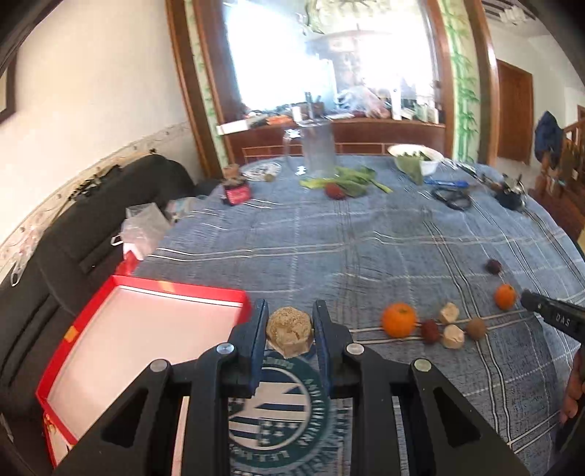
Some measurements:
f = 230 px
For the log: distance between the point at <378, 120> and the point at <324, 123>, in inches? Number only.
21.9
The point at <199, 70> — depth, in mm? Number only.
1032
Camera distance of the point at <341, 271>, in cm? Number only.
27.5
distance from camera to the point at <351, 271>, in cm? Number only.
27.1
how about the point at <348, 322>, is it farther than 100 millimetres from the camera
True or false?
True.
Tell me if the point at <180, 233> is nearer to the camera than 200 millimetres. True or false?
False.
